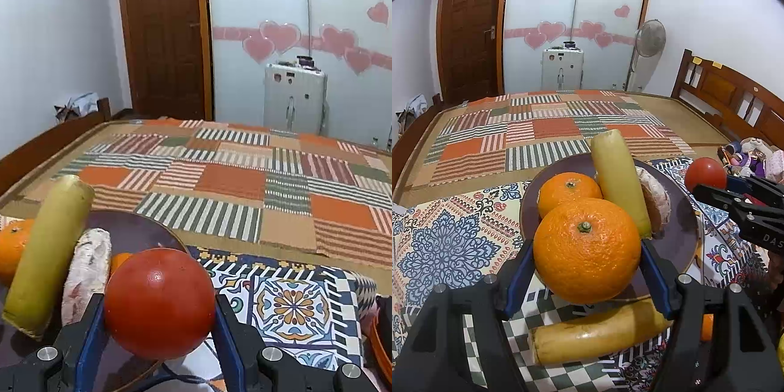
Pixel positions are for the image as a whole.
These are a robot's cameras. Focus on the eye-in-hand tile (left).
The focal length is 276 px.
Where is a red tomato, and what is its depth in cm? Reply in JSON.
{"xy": [158, 302], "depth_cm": 9.6}
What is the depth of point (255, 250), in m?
0.51
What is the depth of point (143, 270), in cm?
10.5
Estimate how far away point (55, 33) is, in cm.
151.8
